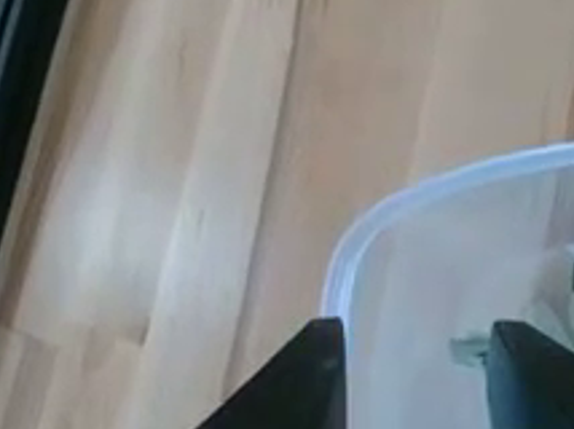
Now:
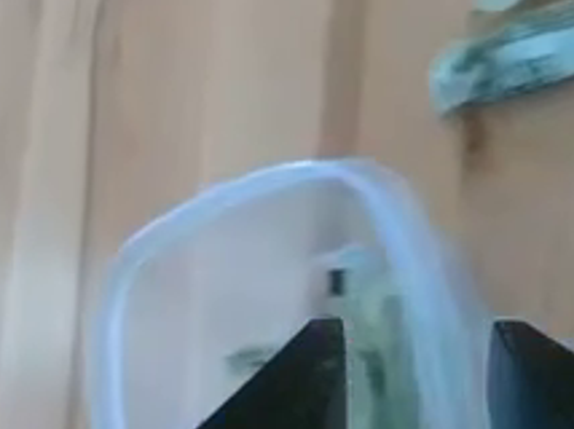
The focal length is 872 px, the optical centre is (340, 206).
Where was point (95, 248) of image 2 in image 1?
[281, 195]
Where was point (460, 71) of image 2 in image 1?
out of view
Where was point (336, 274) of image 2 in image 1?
out of view
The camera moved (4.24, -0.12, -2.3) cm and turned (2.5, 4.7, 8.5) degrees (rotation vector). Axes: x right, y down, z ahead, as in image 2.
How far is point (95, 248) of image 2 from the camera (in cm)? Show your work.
Same point in image 1: (281, 195)
Lens distortion: small
Without the rotation = (281, 195) rotated by (-2.5, -4.7, -8.5) degrees = (211, 247)
Shift in x = 211 − 95 = 116 px
Pixels from centre = 211 − 340 = -129 px
Depth = (focal length × move right − pixels from centre × move ahead) / shift = (872 × 4.24 − (-129) × (-2.3)) / 116 = (3697.28 − 296.7) / 116 = 3400.58 / 116 = 29.3 cm
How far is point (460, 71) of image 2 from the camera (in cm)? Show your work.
Same point in image 1: out of view, so can't triangulate
Estimated depth ≈ 21.3 cm
